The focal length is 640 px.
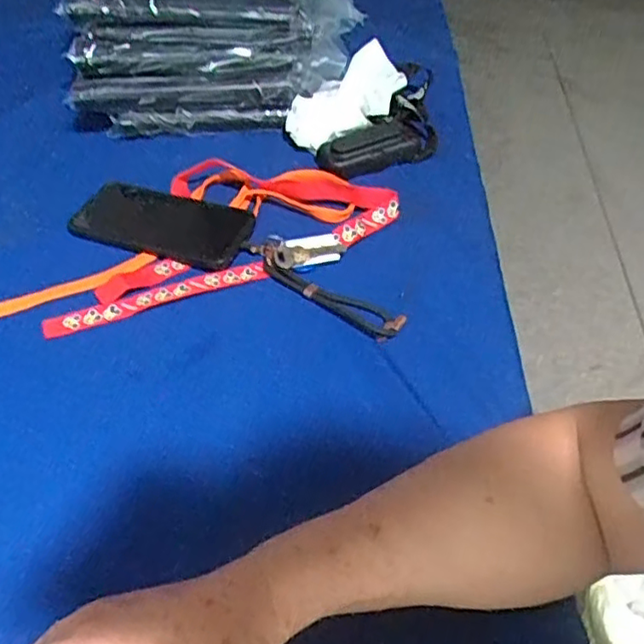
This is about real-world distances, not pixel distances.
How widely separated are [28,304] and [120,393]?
13.1cm

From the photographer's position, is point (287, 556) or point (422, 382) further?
point (422, 382)

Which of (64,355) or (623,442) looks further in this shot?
(64,355)

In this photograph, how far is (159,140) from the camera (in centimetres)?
71.9

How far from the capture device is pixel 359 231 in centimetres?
60.4

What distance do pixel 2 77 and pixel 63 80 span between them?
2.66 inches

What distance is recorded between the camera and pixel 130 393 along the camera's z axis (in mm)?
488

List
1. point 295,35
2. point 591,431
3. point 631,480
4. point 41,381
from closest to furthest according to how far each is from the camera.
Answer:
point 631,480
point 591,431
point 41,381
point 295,35

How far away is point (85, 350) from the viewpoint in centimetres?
51.2

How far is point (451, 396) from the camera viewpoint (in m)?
0.49

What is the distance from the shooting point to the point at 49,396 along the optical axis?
0.48 m

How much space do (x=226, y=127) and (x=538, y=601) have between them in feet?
1.90

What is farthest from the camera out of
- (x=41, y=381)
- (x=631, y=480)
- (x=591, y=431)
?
(x=41, y=381)

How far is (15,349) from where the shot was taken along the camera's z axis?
1.673 ft

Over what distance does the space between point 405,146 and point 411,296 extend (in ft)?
0.73

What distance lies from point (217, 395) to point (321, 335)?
0.325 ft

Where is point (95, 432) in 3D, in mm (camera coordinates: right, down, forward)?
(-162, 79, 460)

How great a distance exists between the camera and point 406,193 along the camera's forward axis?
66.3cm

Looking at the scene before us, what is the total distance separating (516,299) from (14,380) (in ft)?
4.79

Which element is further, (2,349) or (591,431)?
(2,349)

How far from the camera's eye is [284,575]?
1.008 feet

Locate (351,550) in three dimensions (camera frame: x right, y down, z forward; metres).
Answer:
(0.015, 0.116, 0.324)

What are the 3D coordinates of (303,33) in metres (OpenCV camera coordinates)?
(-0.019, -0.307, 0.681)
